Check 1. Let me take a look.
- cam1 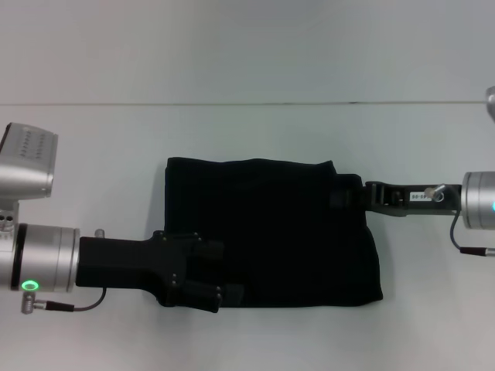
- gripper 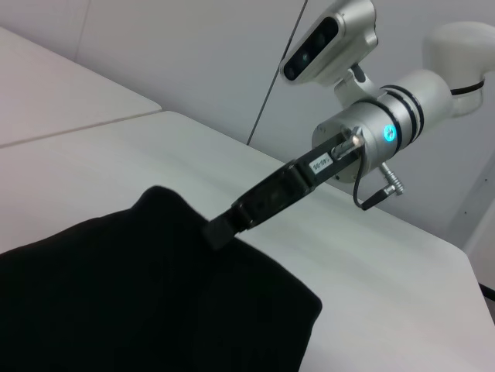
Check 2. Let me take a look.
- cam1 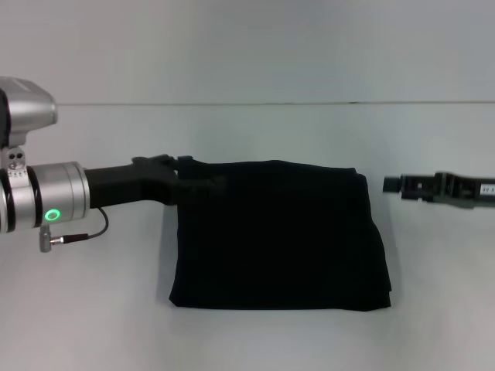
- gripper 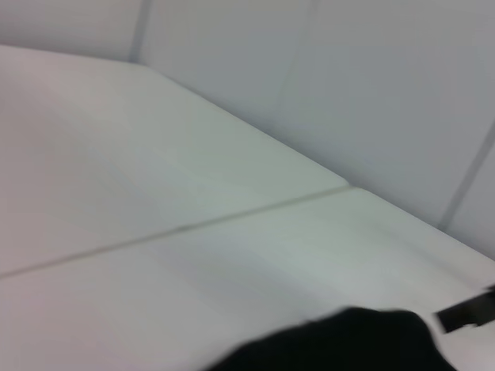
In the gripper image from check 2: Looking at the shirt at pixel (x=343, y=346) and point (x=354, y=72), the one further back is point (x=354, y=72).
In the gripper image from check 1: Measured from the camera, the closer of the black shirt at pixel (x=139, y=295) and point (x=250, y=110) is the black shirt at pixel (x=139, y=295).
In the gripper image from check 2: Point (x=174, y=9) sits 111.4 cm from the camera.
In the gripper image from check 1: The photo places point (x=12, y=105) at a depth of 62.2 cm.
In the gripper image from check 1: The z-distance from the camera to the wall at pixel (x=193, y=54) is 87.9 cm.
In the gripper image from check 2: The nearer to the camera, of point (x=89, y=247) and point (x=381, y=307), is point (x=89, y=247).
